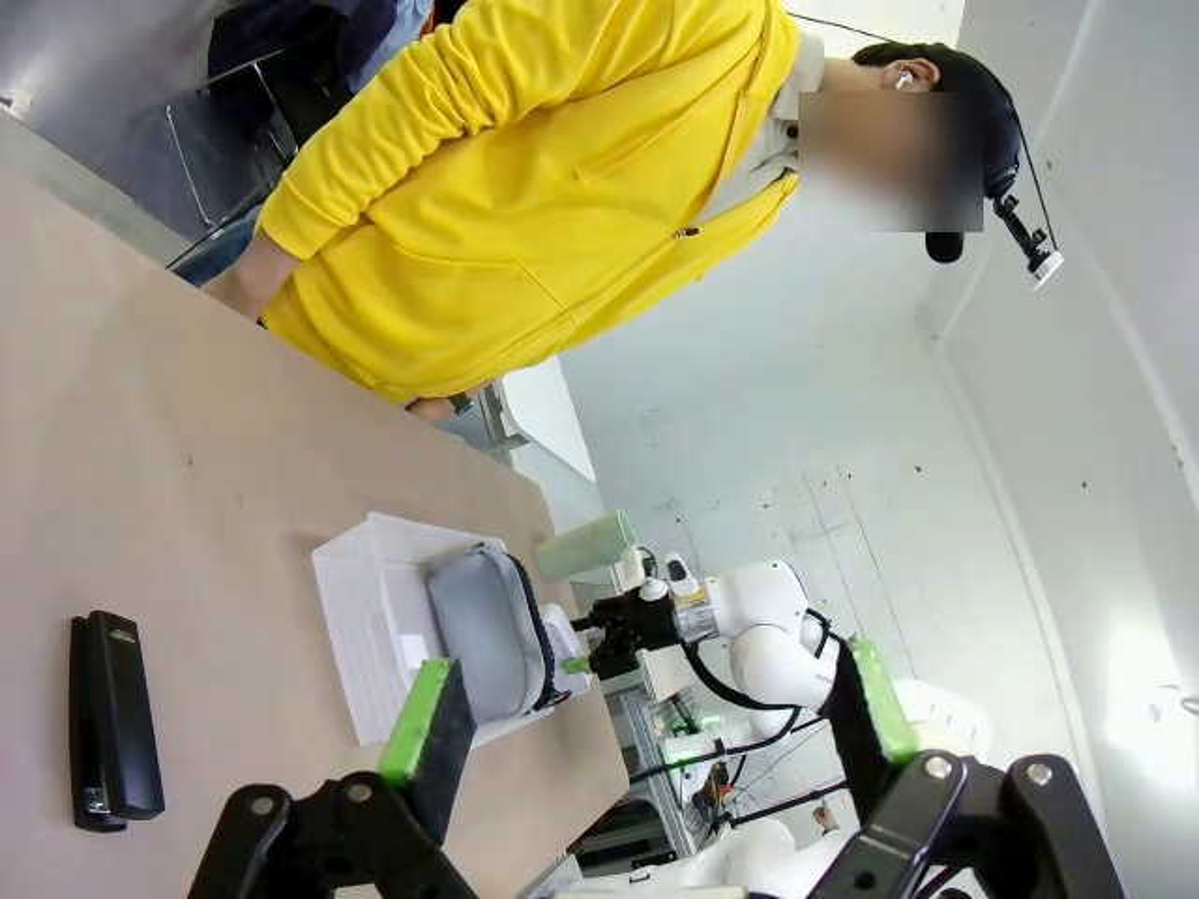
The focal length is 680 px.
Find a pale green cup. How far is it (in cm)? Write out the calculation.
Location: (587, 547)
Endpoints: (575, 529), (593, 570)
Size in pixels = √((593 − 575)² + (570 − 529)²) = 45 px
Physical size ≈ 7.6 cm
Depth = focal length × physical size ÷ size in pixels = 680 × 7.6 ÷ 45 = 114.8 cm
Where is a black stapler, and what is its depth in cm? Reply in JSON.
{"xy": [113, 722], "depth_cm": 25.7}
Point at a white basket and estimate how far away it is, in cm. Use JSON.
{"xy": [366, 618], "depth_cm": 52.5}
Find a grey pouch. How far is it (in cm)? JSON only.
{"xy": [480, 630], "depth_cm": 70.9}
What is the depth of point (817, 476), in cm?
287.1
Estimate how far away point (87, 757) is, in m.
0.258
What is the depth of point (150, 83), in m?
1.529
